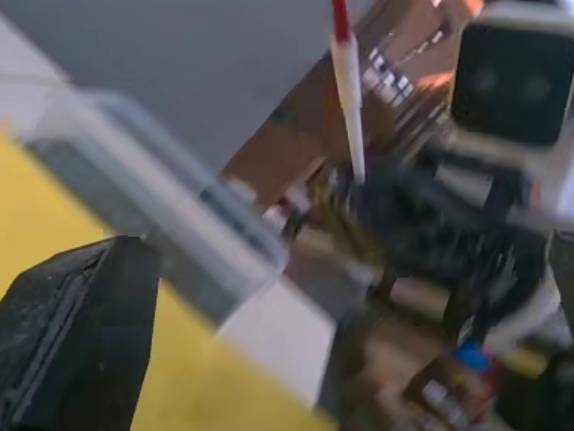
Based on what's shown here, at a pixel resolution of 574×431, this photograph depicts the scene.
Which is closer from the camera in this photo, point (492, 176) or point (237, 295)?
point (492, 176)

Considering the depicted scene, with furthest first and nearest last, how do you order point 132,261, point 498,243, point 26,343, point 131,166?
1. point 131,166
2. point 498,243
3. point 132,261
4. point 26,343

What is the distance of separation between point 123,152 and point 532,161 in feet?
1.308

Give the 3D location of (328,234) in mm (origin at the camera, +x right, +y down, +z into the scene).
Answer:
(14, 6, 202)

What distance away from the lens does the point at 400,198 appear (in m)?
0.188

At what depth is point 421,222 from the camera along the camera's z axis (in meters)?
0.183

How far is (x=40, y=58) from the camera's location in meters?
0.680

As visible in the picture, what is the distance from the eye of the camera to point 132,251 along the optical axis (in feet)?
0.286

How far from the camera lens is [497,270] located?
17.7cm

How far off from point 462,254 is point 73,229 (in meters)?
0.287

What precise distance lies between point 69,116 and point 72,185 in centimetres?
10.9

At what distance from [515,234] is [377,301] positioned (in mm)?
50

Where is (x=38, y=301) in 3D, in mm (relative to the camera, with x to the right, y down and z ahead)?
(-30, 10, 72)

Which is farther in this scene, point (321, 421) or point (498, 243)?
point (321, 421)

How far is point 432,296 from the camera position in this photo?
0.606 ft

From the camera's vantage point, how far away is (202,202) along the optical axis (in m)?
0.525

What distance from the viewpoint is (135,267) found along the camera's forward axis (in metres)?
0.088

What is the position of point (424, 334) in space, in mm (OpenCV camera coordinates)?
(45, 39, 195)

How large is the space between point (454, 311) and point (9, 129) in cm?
42.8

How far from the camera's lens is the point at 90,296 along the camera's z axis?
0.072 m

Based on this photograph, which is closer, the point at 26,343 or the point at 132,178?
the point at 26,343

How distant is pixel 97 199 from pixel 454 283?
0.297 metres

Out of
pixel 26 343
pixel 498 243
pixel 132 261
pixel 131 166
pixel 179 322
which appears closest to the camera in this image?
pixel 26 343
